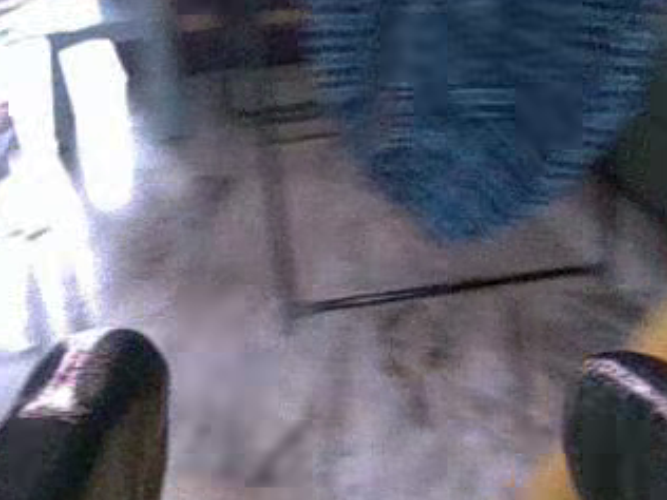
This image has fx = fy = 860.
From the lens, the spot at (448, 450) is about forty inches away.
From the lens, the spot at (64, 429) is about three inches away.
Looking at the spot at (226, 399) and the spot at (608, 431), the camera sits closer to the spot at (608, 431).
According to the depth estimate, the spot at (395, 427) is forty-two inches from the camera.
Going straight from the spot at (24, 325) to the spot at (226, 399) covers fourteen inches.
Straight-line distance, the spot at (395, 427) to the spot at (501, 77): nineteen inches.
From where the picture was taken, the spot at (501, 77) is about thirty-one inches away.
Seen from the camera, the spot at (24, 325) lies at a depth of forty-eight inches.
